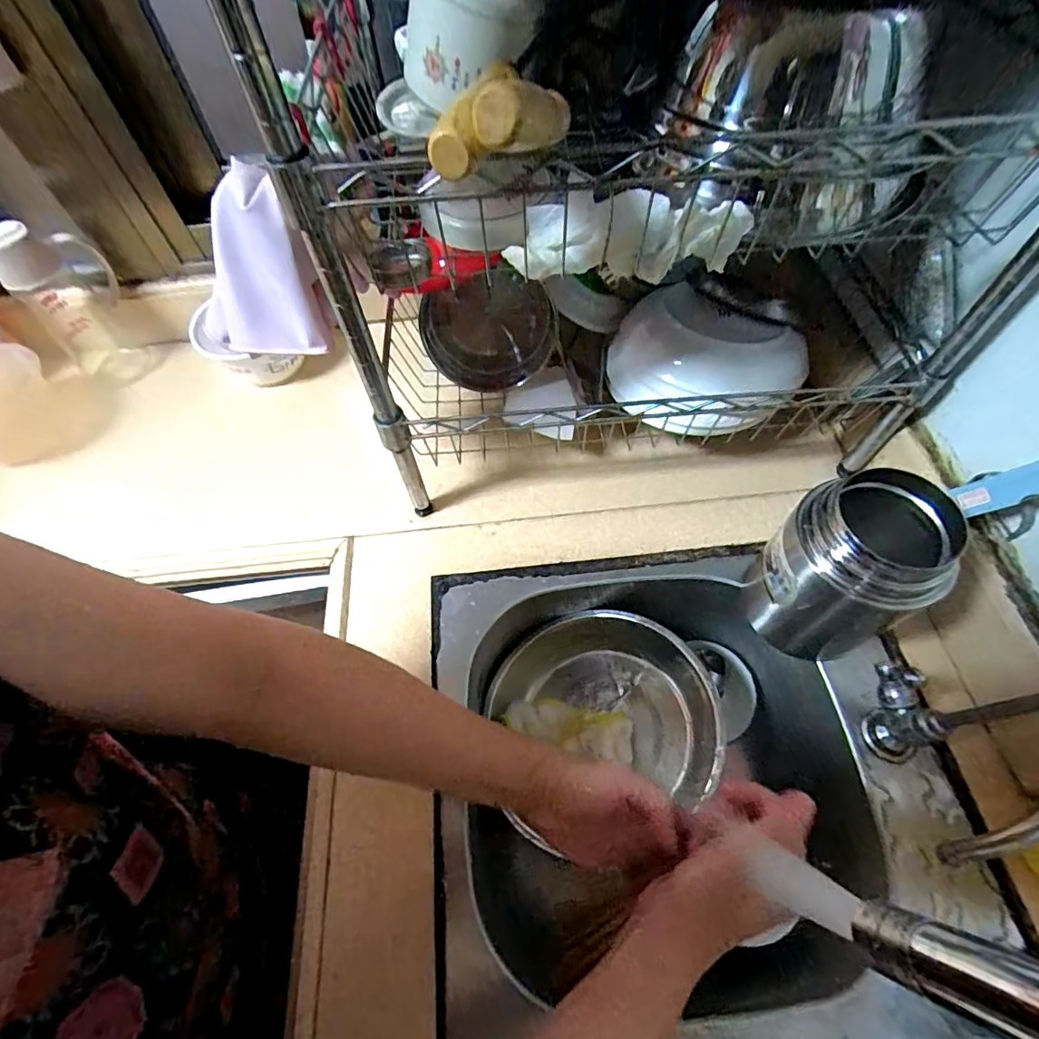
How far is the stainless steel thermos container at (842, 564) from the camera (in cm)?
43.9
